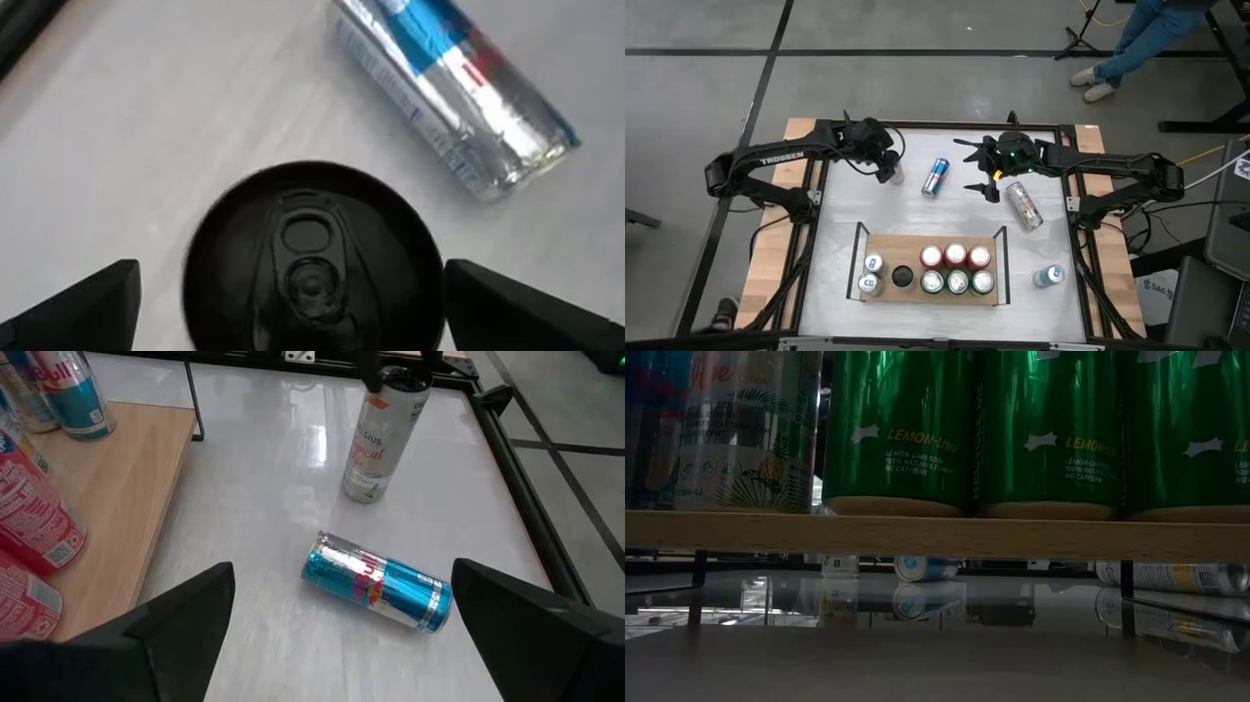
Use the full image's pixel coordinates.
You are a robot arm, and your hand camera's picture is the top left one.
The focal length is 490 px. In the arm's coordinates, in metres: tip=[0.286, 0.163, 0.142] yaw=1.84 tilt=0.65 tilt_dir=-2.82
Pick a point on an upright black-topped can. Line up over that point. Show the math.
Upright black-topped can: at (312, 293)
Where the gripper would land: (287, 279)
Gap right in the image: about 0.005 m
Gap up in the image: about -0.004 m
Image right, in the arm's axes = (cos(yaw), sin(yaw)) = (cos(1.84), sin(1.84)) = (-0.266, 0.964)
Image up, in the arm's axes = (-sin(yaw), cos(yaw)) = (-0.964, -0.266)
Move = gap right * image right + gap up * image up = 0.005 * (-0.266, 0.964) + (-0.004) * (-0.964, -0.266) = (0.003, 0.006) m
Target = tip + move = (0.286, 0.163) + (0.003, 0.006) = (0.289, 0.169) m
Length of the move = sqrt(0.003^2 + 0.006^2) = 0.007 m
Lined up already (within 0.02 m)? 0.007 < 0.02, so yes
